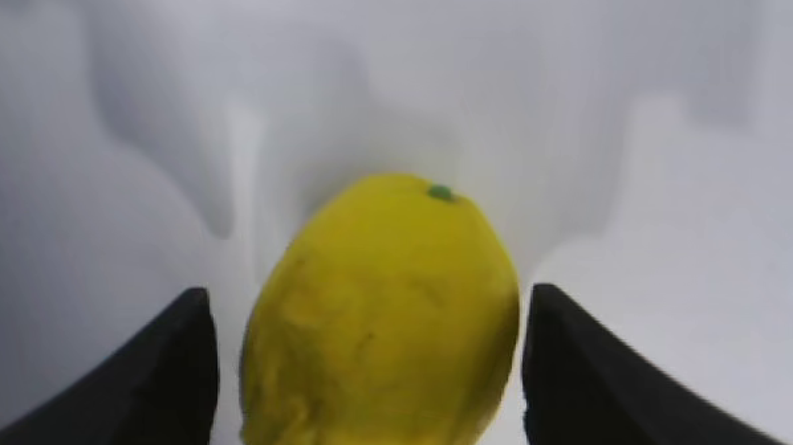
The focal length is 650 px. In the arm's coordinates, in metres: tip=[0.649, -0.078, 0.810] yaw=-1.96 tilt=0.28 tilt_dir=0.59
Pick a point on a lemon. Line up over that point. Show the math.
Lemon: pixel (382, 351)
Going straight down, the gripper lands at: (365, 330)
Gap right in the image ≈ 0.008 m
Gap up in the image ≈ 0.009 m (as if seen from straight overhead; perspective puts the point's pixel below the landing spot)
Image right, in the arm's axes = (cos(yaw), sin(yaw)) = (cos(-1.96), sin(-1.96)) = (-0.379, -0.925)
Image up, in the arm's axes = (-sin(yaw), cos(yaw)) = (0.925, -0.379)
Move = gap right × image right + gap up × image up = 0.008 × (-0.379, -0.925) + 0.009 × (0.925, -0.379) = (0.005, -0.011) m
Goal = tip + move = (0.649, -0.078) + (0.005, -0.011) = (0.654, -0.089) m
Length of the move = √(0.005² + (-0.011)²) = 0.012 m
Lined up already (within 0.02 m)? 0.012 < 0.02, so yes
